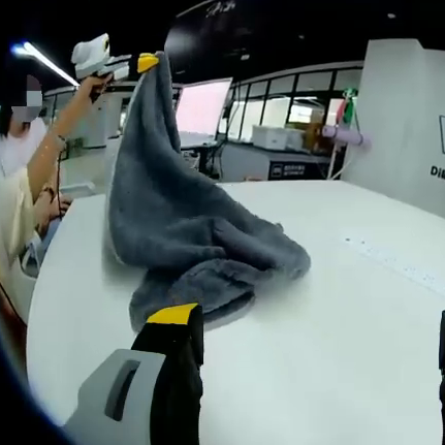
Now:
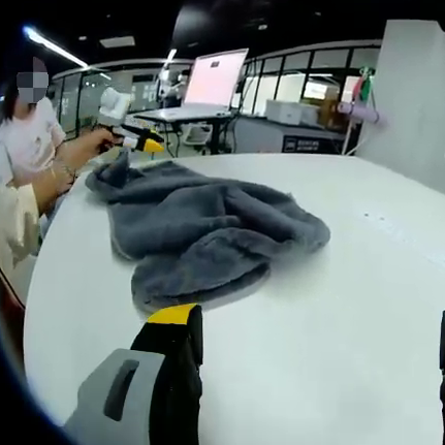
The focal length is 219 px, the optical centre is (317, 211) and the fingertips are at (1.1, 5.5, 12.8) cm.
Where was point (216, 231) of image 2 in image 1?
[204, 263]
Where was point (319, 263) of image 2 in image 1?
[301, 290]
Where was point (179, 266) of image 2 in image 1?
[171, 294]
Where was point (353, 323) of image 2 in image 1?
[335, 344]
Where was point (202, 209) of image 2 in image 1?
[191, 239]
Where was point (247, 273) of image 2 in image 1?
[234, 300]
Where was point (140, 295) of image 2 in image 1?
[138, 320]
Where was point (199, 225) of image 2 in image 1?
[189, 252]
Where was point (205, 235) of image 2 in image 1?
[195, 266]
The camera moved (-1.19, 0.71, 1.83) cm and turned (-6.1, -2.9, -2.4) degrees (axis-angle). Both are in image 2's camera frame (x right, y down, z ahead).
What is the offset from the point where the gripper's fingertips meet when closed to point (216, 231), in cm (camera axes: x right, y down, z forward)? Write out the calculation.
Match in image 1: (204, 263)
Lens distortion: too large to triangulate
Estimated depth ≈ 20.9 cm
Right of the camera ≈ -10.4 cm
Down from the camera ≈ 2.1 cm
From the fingertips = (right, down, depth) − fingertips = (-10.4, 2.1, 20.9) − (1.1, 5.5, 12.8) = (-11.5, -3.4, 8.1) cm
Between the fingers? no
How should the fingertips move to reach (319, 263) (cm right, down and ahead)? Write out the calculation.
Match in image 1: (301, 290)
Lens distortion: small
Without the rotation = (301, 290) rotated by (6.1, 2.9, 2.4) degrees = (310, 264)
Shift in x = 310 − 319 = -9 px, too small to triangulate
Estimated depth ≈ 26.9 cm
Right of the camera = (x − centre x) × depth ÷ focal length = (319 − 317) × 26.9 ÷ 219 = 0.2 cm
Down from the camera = (y − centre y) × depth ÷ focal length = (263 − 211) × 26.9 ÷ 219 = 6.4 cm
From the fingertips = (right, down, depth) − fingertips = (0.2, 6.4, 26.9) − (1.1, 5.5, 12.8) = (-0.9, 0.9, 14.1) cm
Between the fingers? no
